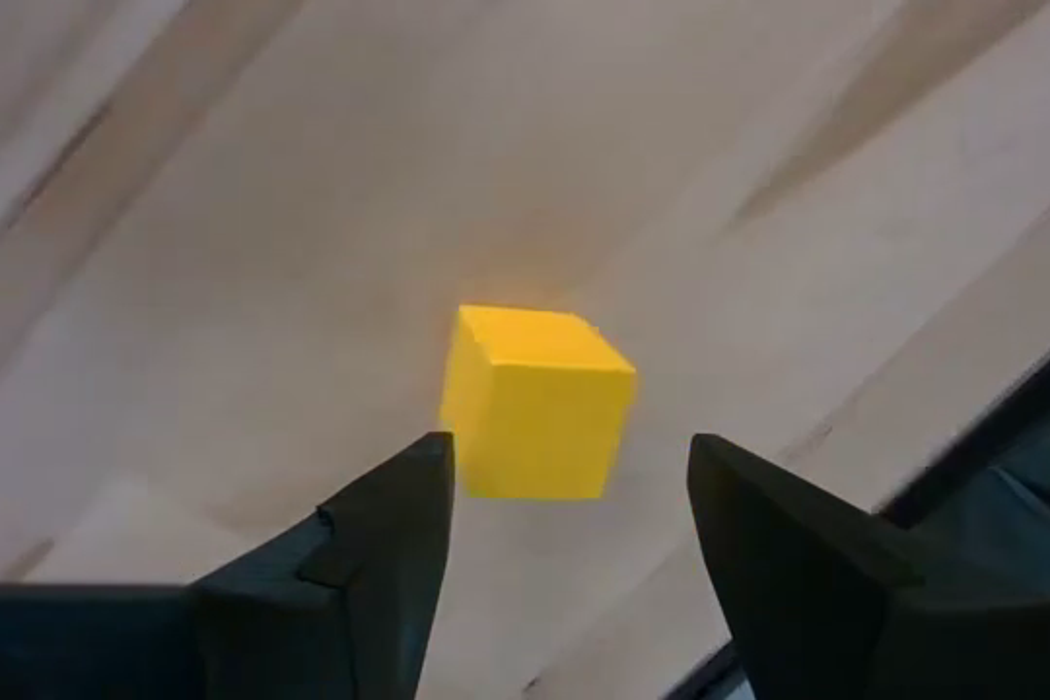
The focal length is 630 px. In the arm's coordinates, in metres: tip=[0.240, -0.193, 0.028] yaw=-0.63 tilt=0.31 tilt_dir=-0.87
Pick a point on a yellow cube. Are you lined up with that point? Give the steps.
Yellow cube: at (541, 378)
Where the gripper would land: (575, 455)
Error right in the picture ≈ -0.006 m
Error up in the picture ≈ 0.015 m
Picture right, in the arm's axes = (cos(yaw), sin(yaw)) = (cos(-0.63), sin(-0.63)) = (0.808, -0.589)
Picture up, in the arm's axes = (-sin(yaw), cos(yaw)) = (0.589, 0.808)
Move = error right × picture right + error up × picture up = -0.006 × (0.808, -0.589) + 0.015 × (0.589, 0.808) = (0.004, 0.016) m
New position = tip + move = (0.240, -0.193) + (0.004, 0.016) = (0.244, -0.177) m
Distance to move = √(0.004² + 0.016²) = 0.016 m
Lined up (within 0.02 m)? 0.016 < 0.02, so yes
